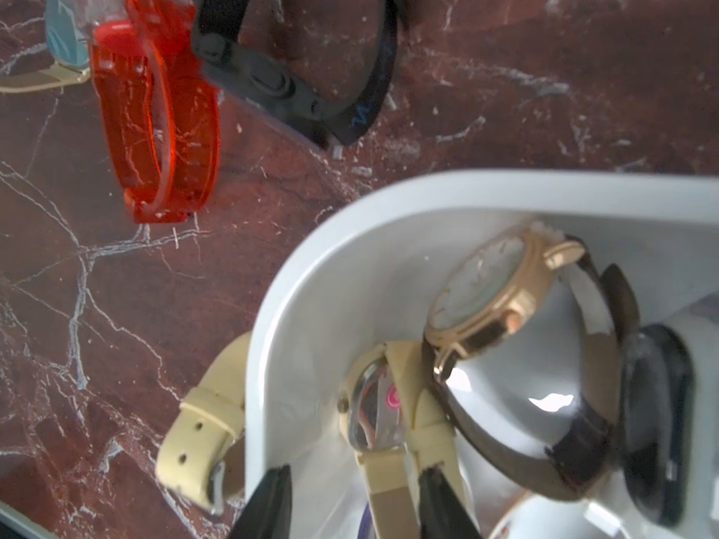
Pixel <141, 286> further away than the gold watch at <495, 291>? Yes
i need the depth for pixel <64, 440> Roughly 24.4 cm.
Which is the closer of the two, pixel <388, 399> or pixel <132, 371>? Pixel <388, 399> is the nearer one.
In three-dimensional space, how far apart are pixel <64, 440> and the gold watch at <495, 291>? Close to 28.4 cm.
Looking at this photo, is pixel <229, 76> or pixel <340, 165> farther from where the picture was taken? I'd go with pixel <340, 165>.
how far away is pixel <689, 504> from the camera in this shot It's about 9.0 cm away.
